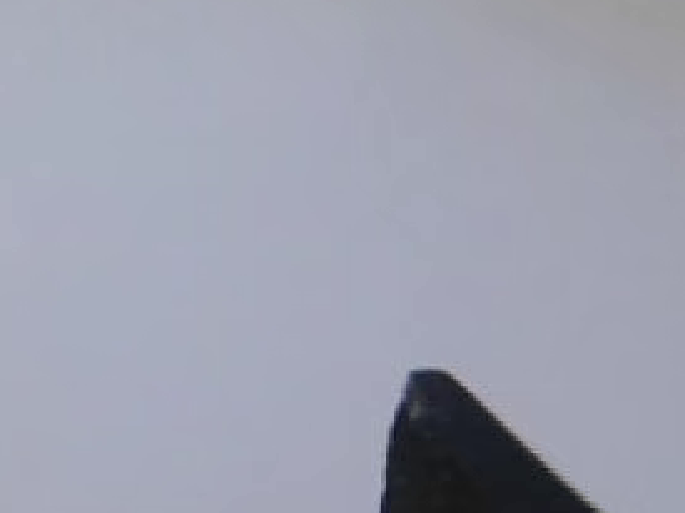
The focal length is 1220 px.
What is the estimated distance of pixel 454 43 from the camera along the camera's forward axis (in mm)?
450

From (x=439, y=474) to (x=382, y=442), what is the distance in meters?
0.26

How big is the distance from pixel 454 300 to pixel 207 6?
0.15 m

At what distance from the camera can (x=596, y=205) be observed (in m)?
0.42

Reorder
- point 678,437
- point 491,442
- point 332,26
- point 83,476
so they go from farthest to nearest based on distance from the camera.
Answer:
point 332,26
point 678,437
point 83,476
point 491,442

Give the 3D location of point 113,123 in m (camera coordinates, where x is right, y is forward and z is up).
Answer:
(-0.079, 0.415, 0.046)

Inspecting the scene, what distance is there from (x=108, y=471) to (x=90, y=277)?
6.5cm

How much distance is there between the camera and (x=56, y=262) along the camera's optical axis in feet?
1.26

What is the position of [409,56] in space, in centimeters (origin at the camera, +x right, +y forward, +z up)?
(2.4, 44.4, 7.2)

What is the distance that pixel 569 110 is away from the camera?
43.7cm

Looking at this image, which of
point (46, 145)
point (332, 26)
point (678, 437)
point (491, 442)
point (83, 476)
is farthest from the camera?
point (332, 26)

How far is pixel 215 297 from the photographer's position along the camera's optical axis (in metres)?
0.38

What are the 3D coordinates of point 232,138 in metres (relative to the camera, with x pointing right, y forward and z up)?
(-0.037, 0.416, 0.040)

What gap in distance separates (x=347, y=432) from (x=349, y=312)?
0.130ft

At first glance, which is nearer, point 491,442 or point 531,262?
point 491,442

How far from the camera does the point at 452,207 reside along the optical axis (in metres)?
0.41

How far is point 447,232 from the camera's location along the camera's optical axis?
40.4 cm

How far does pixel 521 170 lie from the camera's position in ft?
1.38

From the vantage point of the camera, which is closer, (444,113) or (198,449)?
(198,449)

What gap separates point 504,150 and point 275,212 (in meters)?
0.08

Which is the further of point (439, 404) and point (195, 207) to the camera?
point (195, 207)

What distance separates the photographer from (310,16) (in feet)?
1.48
